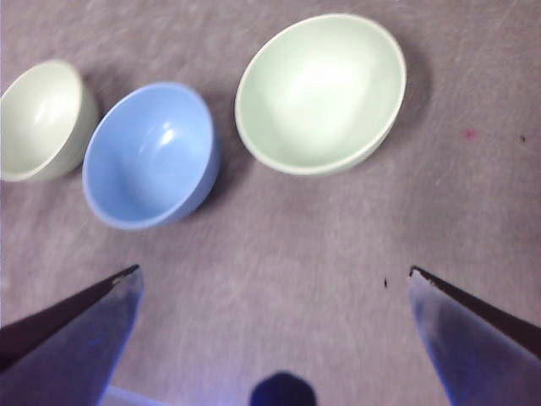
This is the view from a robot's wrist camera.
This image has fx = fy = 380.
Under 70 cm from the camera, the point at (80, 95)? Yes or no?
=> yes
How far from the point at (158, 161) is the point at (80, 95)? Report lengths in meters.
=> 0.105 m
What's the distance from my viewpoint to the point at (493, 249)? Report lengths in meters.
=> 0.279 m
